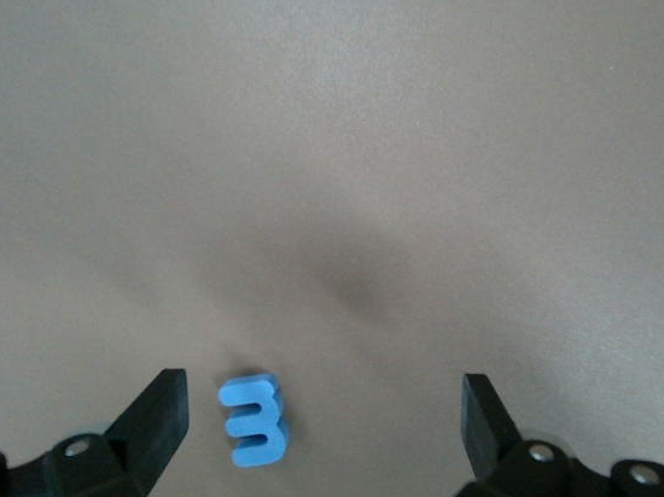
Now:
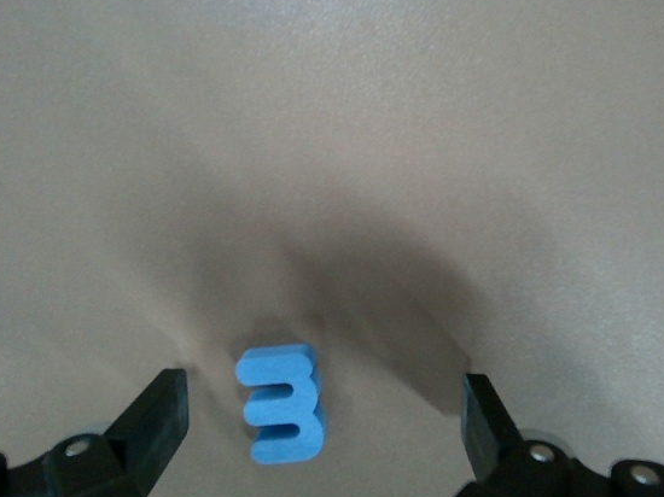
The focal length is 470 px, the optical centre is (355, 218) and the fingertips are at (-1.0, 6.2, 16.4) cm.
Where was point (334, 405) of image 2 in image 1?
[293, 418]
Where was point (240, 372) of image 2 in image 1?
[222, 396]
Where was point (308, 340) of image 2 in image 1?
[271, 369]
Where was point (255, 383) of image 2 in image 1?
[233, 404]
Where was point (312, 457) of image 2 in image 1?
[277, 460]
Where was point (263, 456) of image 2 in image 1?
[242, 460]
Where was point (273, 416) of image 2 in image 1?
[247, 429]
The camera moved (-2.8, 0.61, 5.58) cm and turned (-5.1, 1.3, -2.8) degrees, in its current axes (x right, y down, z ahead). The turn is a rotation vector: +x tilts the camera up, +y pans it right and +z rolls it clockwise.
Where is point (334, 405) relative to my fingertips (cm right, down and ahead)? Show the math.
Match in image 1: (293, 418)
Lens distortion: small
Without the rotation = (293, 418) rotated by (5.1, -1.3, 2.8) degrees = (276, 367)
Disparity in x = 276 - 334 = -58 px
Pixels from centre = 276 - 355 = -79 px
Depth = (focal length * move right - pixels from centre * move ahead) / disparity = (470 * (-2.8) - (-79) * 5.58) / (-58) = (-1316 - (-440.82)) / (-58) = -875.18 / (-58) = 15.1 cm
Right of the camera = (x - centre x) * depth / focal length = (334 - 355) * 15.1 / 470 = -0.7 cm
Down from the camera = (y - centre y) * depth / focal length = (405 - 218) * 15.1 / 470 = 6.0 cm
From the fingertips = (right, down, depth) - fingertips = (-0.7, 6.0, 15.1) - (-1.0, 6.2, 16.4) = (0.3, -0.2, -1.3) cm
Between the fingers? yes
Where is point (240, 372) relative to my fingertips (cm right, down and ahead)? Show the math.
Match in image 1: (222, 396)
Lens distortion: small
Without the rotation = (222, 396) rotated by (5.1, -1.3, 2.8) degrees = (207, 344)
Disparity in x = 207 - 240 = -33 px
Pixels from centre = 207 - 355 = -148 px
Depth = (focal length * move right - pixels from centre * move ahead) / disparity = (470 * (-2.8) - (-148) * 5.58) / (-33) = (-1316 - (-825.84)) / (-33) = -490.16 / (-33) = 14.9 cm
Right of the camera = (x - centre x) * depth / focal length = (240 - 355) * 14.9 / 470 = -3.6 cm
Down from the camera = (y - centre y) * depth / focal length = (372 - 218) * 14.9 / 470 = 4.9 cm
From the fingertips = (right, down, depth) - fingertips = (-3.6, 4.9, 14.9) - (-1.0, 6.2, 16.4) = (-2.6, -1.3, -1.5) cm
Between the fingers? maybe
